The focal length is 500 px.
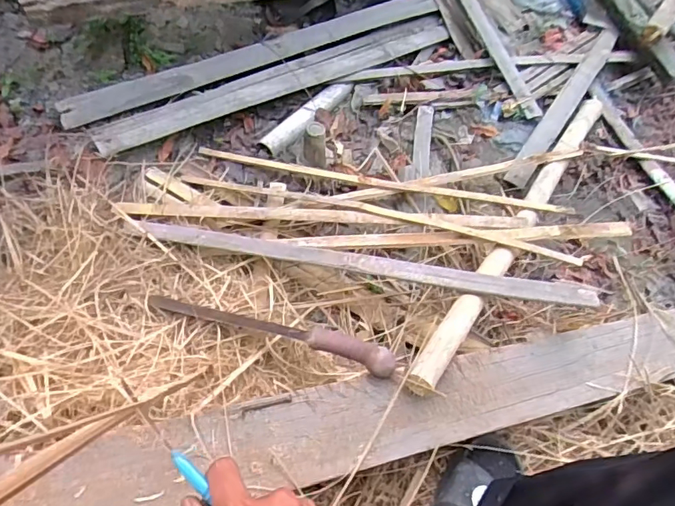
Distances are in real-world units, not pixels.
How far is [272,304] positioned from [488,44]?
860 millimetres

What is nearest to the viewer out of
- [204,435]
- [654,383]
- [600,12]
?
[204,435]

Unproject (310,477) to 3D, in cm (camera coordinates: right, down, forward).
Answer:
(-3.1, 25.6, 56.5)

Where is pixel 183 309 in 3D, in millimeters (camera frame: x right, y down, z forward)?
(-238, 87, 768)

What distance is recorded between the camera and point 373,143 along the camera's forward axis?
104.9 cm

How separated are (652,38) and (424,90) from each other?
20.21 inches

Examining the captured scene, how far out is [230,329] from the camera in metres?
0.749

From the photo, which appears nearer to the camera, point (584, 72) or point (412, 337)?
point (412, 337)

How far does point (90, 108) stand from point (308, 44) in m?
0.490

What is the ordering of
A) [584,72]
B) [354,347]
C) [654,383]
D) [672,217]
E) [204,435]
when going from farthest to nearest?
[584,72] → [672,217] → [654,383] → [354,347] → [204,435]

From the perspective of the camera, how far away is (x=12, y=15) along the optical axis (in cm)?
107.7

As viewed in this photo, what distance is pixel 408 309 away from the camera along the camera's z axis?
808mm

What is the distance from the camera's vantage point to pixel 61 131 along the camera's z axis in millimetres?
963

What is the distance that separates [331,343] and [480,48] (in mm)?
926

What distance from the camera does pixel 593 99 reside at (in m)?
1.191

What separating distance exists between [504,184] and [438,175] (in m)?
0.160

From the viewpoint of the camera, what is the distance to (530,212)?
842mm

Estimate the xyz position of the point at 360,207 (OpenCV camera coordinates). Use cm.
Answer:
(4.0, -7.8, 85.2)

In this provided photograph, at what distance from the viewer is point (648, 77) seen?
1.292 meters

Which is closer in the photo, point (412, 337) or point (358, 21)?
point (412, 337)

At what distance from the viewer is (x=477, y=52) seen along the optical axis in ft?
4.028

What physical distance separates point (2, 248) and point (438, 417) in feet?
2.230

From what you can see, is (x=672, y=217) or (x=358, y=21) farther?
(x=358, y=21)
